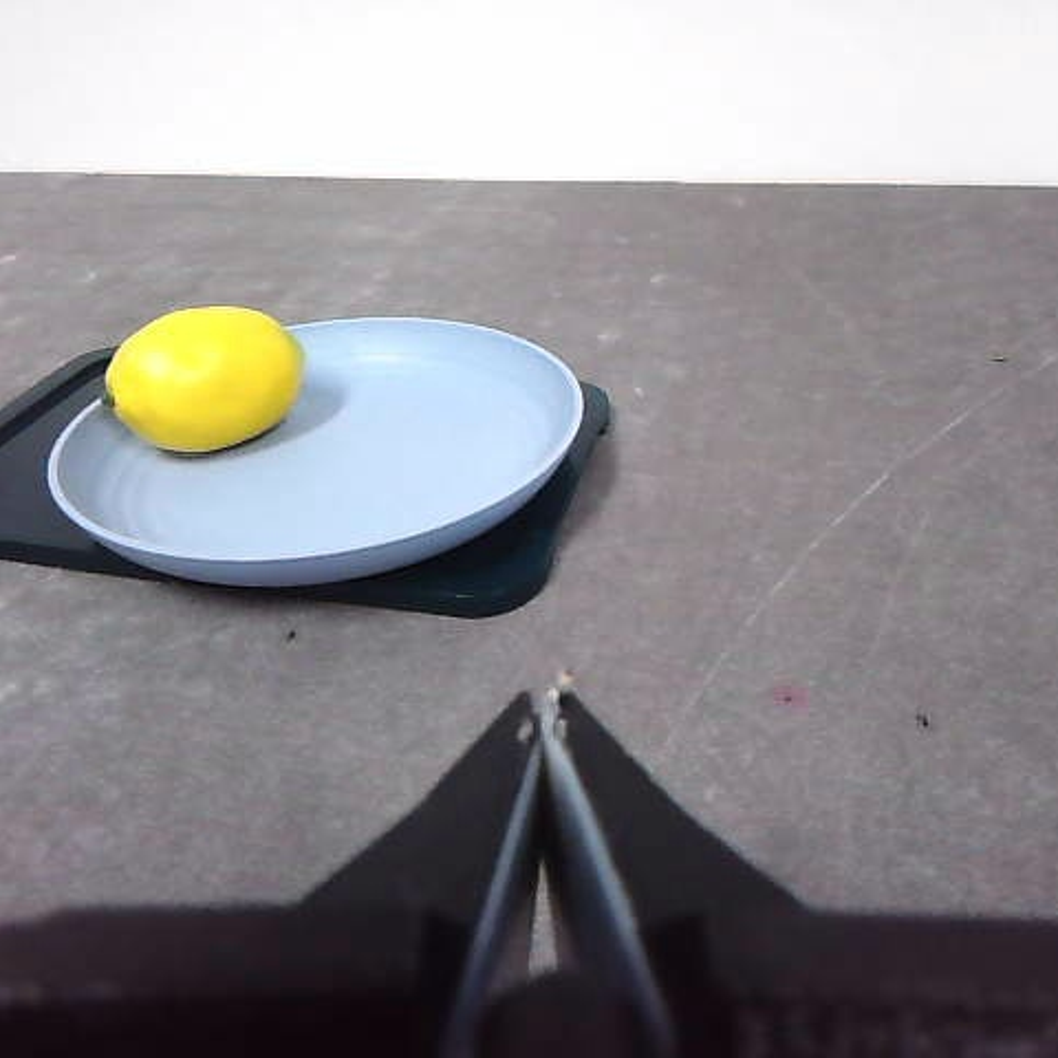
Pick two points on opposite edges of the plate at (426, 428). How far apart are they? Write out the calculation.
Actual span ≈ 18.9 cm
Edges: (52, 494), (581, 411)
Span in pixels = √((581 − 52)² + (494 − 411)²) = 535 px
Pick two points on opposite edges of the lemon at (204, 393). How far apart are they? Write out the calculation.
Actual span ≈ 5.7 cm
Edges: (204, 307), (204, 450)
Span in pixels = 450 − 307 = 143 px
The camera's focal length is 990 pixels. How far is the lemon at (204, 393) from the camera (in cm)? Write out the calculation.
Depth = focal length × actual span ÷ span in pixels = 990 × 5.7 ÷ 143 = 39.5 cm
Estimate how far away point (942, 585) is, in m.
0.332
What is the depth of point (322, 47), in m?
0.739
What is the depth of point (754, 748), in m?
0.277
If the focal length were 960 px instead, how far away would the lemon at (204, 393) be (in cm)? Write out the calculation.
Depth = focal length × actual span ÷ span in pixels = 960 × 5.7 ÷ 143 = 38.3 cm
